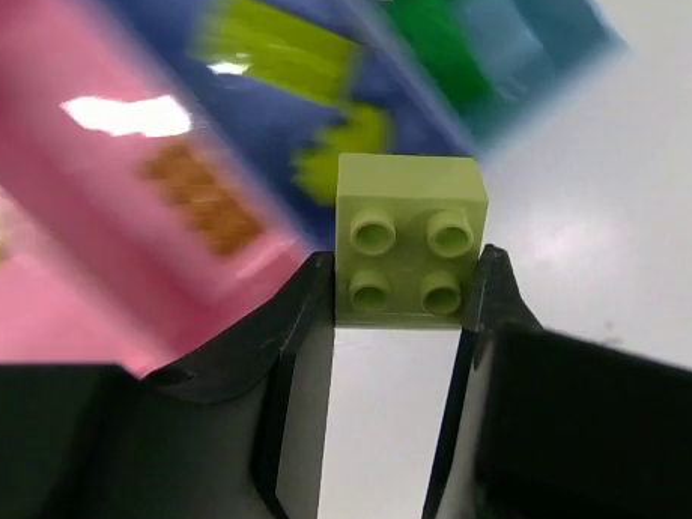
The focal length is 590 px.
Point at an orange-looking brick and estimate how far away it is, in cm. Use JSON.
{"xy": [199, 197], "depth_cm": 27.8}
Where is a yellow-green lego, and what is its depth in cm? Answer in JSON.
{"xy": [409, 236], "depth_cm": 12.6}
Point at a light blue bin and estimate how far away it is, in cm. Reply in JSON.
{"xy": [575, 2], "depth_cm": 23.2}
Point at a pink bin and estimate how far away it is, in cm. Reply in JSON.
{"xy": [41, 77], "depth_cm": 26.0}
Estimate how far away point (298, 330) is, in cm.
9.9
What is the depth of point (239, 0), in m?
0.252
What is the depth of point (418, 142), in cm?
28.7
